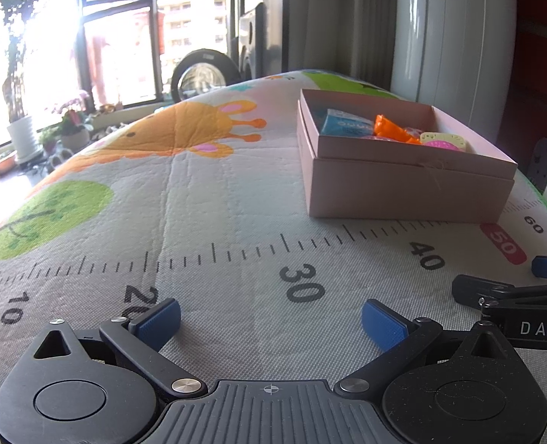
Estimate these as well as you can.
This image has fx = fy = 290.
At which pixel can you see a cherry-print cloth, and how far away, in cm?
I don't see the cherry-print cloth anywhere in the frame.

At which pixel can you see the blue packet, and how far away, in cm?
(342, 124), 28.6 centimeters

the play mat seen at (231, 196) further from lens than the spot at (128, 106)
no

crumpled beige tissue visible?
no

